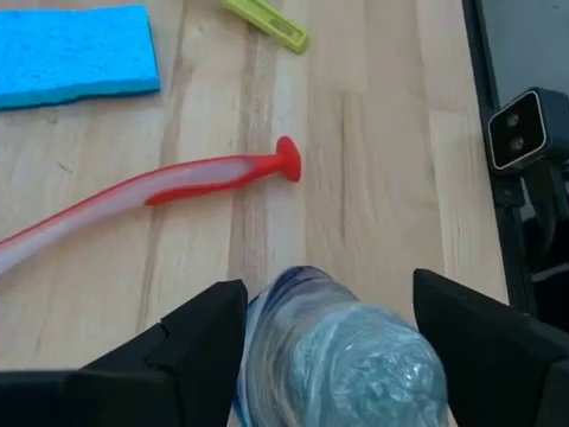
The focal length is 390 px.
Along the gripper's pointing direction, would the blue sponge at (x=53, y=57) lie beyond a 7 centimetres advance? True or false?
true
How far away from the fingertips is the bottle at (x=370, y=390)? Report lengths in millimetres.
I'd put it at 36 millimetres.
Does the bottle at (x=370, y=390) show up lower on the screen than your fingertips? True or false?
True.
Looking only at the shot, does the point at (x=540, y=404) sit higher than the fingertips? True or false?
False.
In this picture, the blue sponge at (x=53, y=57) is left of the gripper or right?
Left!
